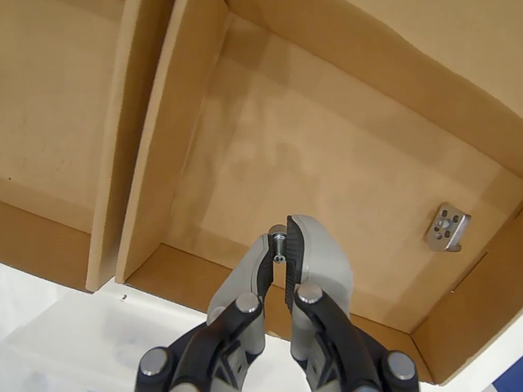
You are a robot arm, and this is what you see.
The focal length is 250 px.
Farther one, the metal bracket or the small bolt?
The metal bracket
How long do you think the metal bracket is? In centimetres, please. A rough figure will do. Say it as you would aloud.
Four centimetres
